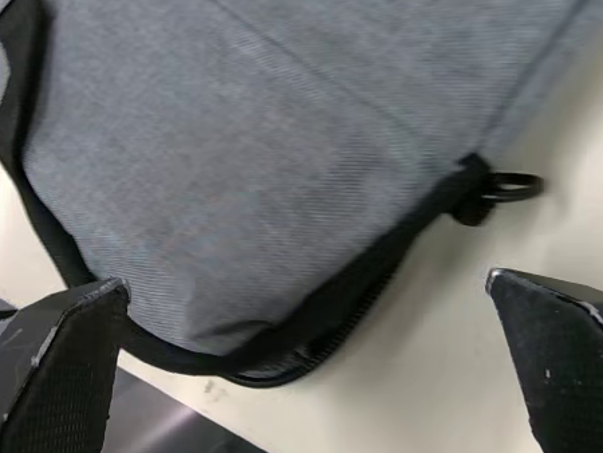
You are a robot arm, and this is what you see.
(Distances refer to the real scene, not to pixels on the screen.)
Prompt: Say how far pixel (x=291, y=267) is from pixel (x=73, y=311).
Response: 6.2 cm

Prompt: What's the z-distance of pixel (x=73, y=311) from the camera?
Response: 7.5 cm

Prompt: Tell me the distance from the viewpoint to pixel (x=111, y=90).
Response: 15.6 cm

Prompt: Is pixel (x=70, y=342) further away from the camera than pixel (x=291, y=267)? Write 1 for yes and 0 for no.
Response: 0

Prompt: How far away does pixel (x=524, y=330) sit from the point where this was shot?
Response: 9.4 cm

